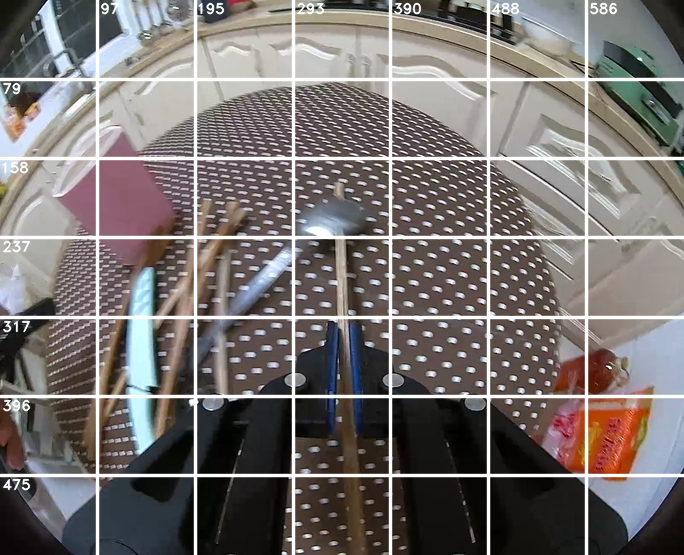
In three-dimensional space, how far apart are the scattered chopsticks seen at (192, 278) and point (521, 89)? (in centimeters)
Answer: 70.0 centimetres
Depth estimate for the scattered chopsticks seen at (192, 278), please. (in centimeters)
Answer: 20.5 centimetres
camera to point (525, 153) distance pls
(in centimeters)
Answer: 51.5 centimetres
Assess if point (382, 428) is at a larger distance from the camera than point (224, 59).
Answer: no
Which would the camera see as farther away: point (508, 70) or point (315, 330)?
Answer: point (508, 70)
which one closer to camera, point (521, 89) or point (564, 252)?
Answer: point (521, 89)
